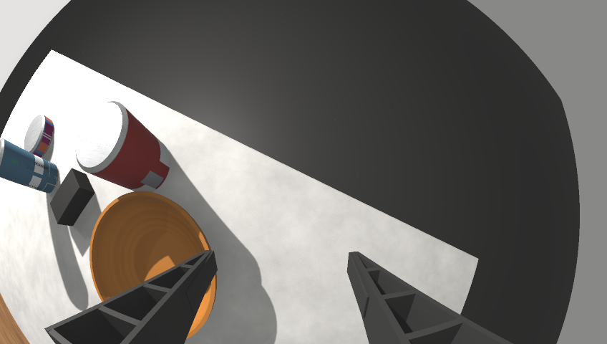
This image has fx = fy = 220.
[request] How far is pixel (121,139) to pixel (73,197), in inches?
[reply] 6.7 inches
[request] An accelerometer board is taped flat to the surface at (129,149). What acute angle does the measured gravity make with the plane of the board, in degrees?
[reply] 0 degrees
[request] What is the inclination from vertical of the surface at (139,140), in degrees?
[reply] 0 degrees
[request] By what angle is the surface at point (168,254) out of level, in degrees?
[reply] 0 degrees
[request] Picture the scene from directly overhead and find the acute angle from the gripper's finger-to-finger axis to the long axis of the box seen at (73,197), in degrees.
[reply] 48 degrees
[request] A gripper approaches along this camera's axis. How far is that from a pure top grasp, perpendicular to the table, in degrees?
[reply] 17 degrees
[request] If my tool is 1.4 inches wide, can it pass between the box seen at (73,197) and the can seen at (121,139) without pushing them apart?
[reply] Yes
